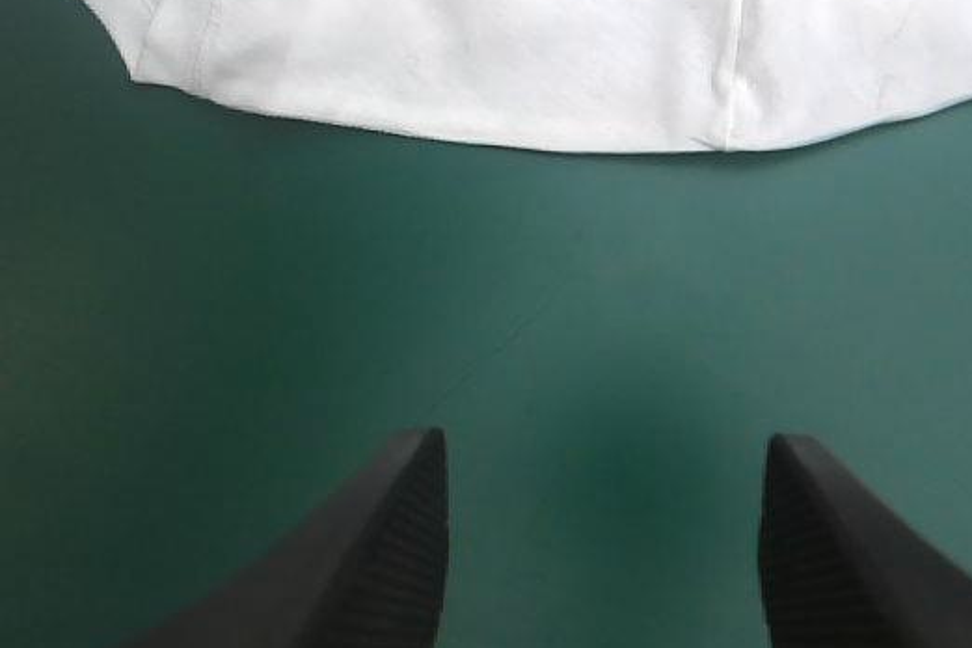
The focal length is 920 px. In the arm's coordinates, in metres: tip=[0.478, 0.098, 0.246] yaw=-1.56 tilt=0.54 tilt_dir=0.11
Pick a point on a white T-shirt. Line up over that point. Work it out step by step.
White T-shirt: at (535, 0)
Spot straight below the gripper: (622, 456)
Error right in the image ≈ -0.030 m
Error up in the image ≈ 0.142 m
Image right, in the arm's axes = (cos(yaw), sin(yaw)) = (cos(-1.56), sin(-1.56)) = (0.011, -1.000)
Image up, in the arm's axes = (-sin(yaw), cos(yaw)) = (1.000, 0.011)
Move = error right × image right + error up × image up = -0.030 × (0.011, -1.000) + 0.142 × (1.000, 0.011) = (0.142, 0.032) m
Goal = tip + move = (0.478, 0.098) + (0.142, 0.032) = (0.620, 0.130) m
Length of the move = √(0.142² + 0.032²) = 0.146 m
Already lined up (within 0.02 m)? 0.146 ≥ 0.02, so no
